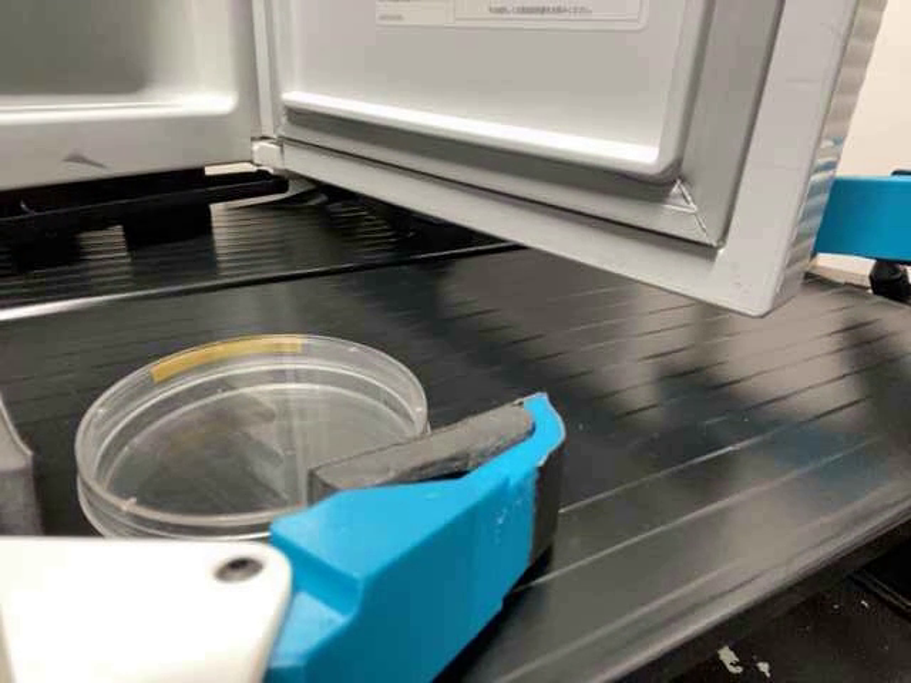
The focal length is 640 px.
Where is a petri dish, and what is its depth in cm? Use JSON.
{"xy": [201, 447], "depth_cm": 19.4}
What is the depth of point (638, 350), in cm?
28.0
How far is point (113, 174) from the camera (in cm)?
37.0
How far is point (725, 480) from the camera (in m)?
0.199
